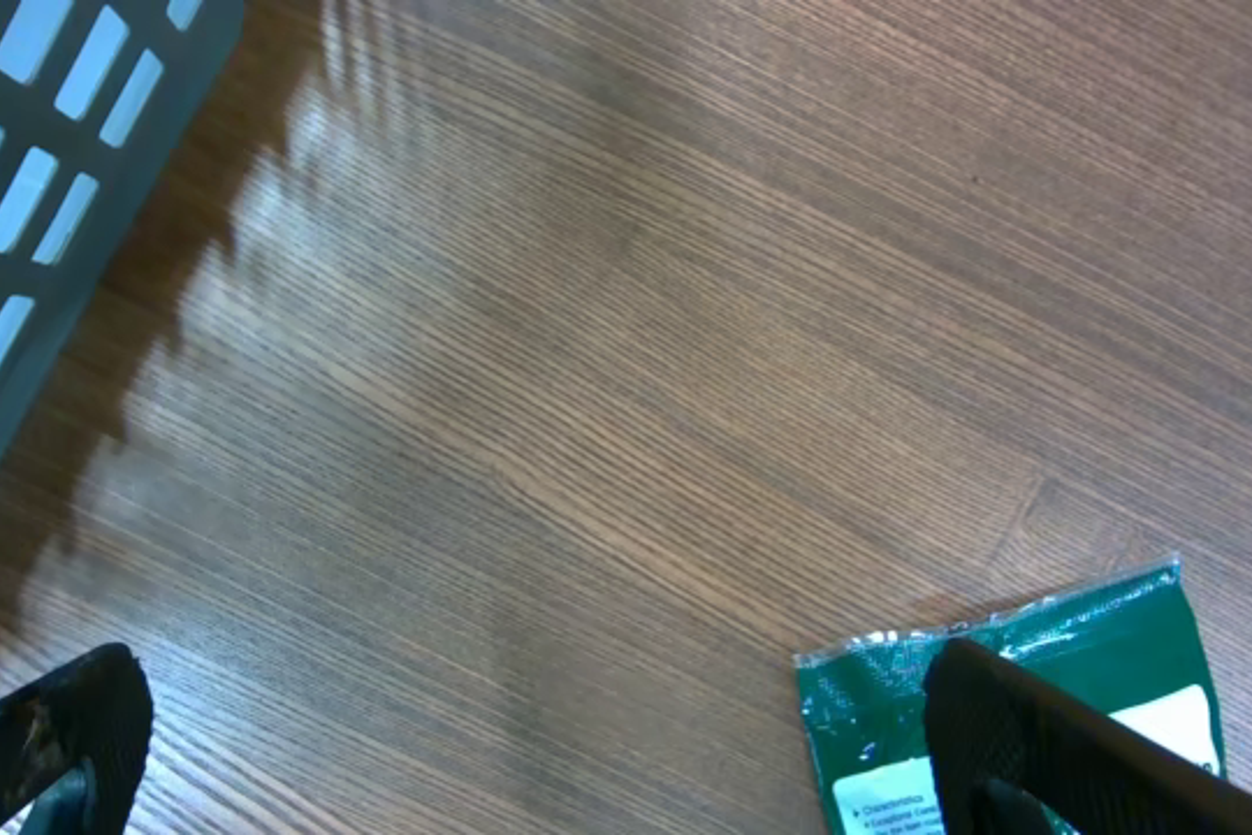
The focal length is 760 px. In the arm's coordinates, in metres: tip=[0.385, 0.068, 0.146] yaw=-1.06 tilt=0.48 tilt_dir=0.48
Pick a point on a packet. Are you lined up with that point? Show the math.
Packet: at (1104, 636)
Going straight down, the gripper lands at: (532, 530)
Offset right in the image ≈ 0.193 m
Offset up in the image ≈ -0.034 m
Image right, in the arm's axes = (cos(yaw), sin(yaw)) = (cos(-1.06), sin(-1.06)) = (0.489, -0.872)
Image up, in the arm's axes = (-sin(yaw), cos(yaw)) = (0.872, 0.489)
Move = offset right × image right + offset up × image up = 0.193 × (0.489, -0.872) + (-0.034) × (0.872, 0.489) = (0.065, -0.185) m
New position = tip + move = (0.385, 0.068) + (0.065, -0.185) = (0.450, -0.117) m
Length of the move = √(0.065² + (-0.185)²) = 0.196 m
Lined up (within 0.02 m)? 0.196 ≥ 0.02, so no
